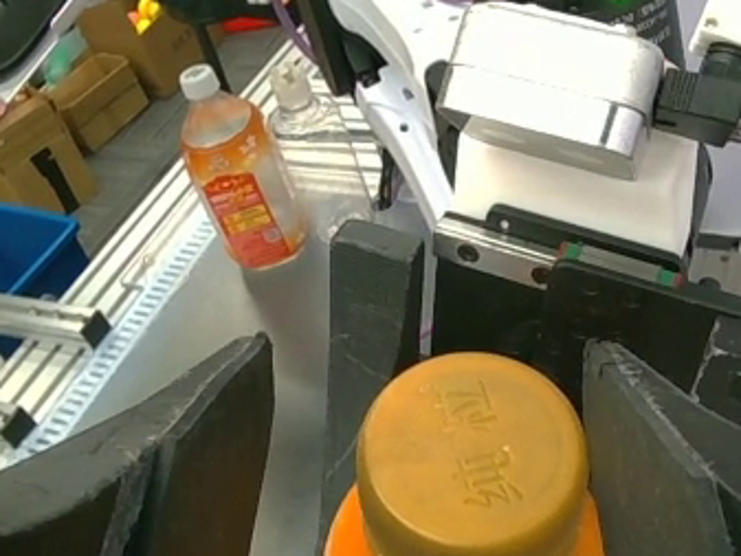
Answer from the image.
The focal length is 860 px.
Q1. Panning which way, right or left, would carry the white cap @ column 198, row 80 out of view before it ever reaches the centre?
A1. right

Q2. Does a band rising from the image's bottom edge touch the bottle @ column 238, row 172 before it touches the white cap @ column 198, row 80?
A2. yes

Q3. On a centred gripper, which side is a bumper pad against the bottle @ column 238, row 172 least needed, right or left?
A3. right

